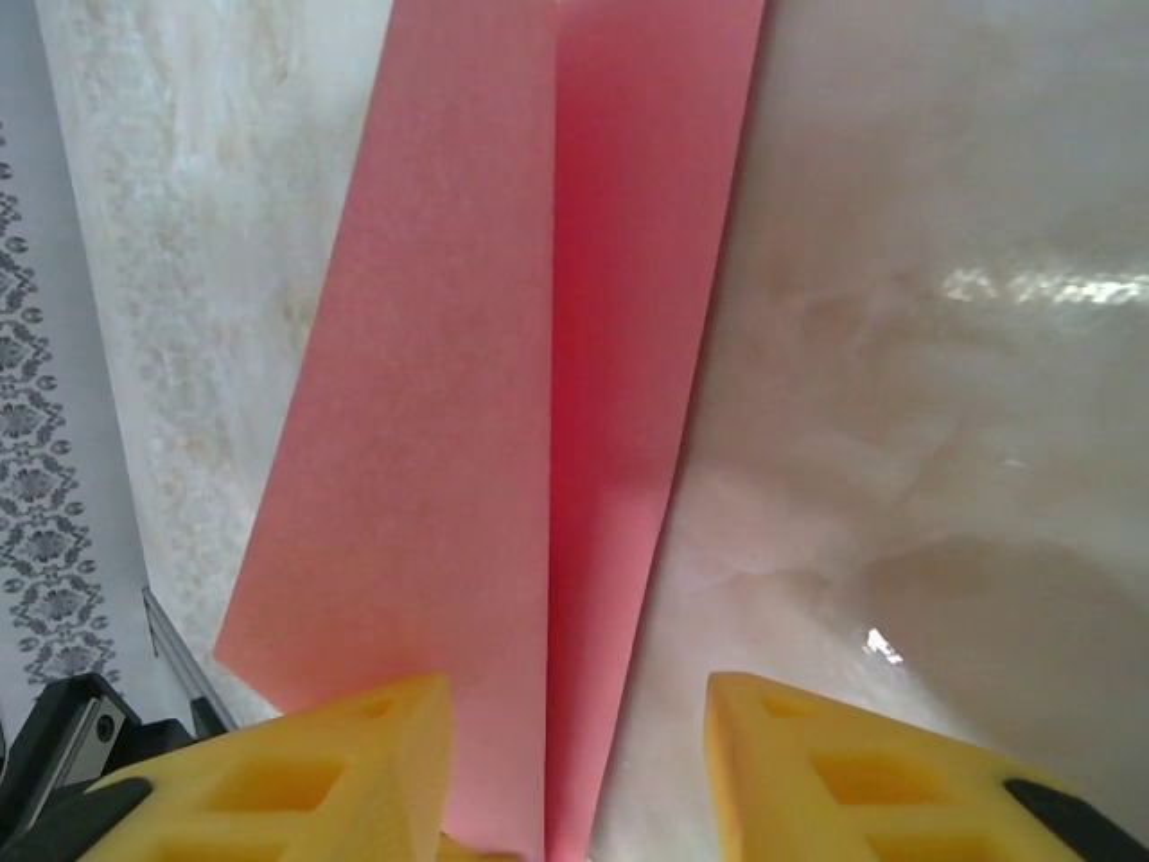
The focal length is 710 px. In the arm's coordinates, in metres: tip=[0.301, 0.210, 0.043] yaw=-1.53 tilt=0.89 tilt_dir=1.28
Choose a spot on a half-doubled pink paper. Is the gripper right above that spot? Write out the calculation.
Half-doubled pink paper: pixel (352, 561)
Going straight down, the gripper lands at: (738, 626)
Gap right in the picture ≈ -0.023 m
Gap up in the picture ≈ 0.018 m
Picture right, in the arm's axes = (cos(yaw), sin(yaw)) = (cos(-1.53), sin(-1.53)) = (0.041, -0.999)
Picture up, in the arm's axes = (-sin(yaw), cos(yaw)) = (0.999, 0.041)
Move = gap right · picture right + gap up · picture up = -0.023 · (0.041, -0.999) + 0.018 · (0.999, 0.041) = (0.017, 0.024) m
New position = tip + move = (0.301, 0.210) + (0.017, 0.024) = (0.318, 0.234) m
Distance to move = √(0.017² + 0.024²) = 0.029 m
Lined up (within 0.02 m)? 0.029 ≥ 0.02, so no
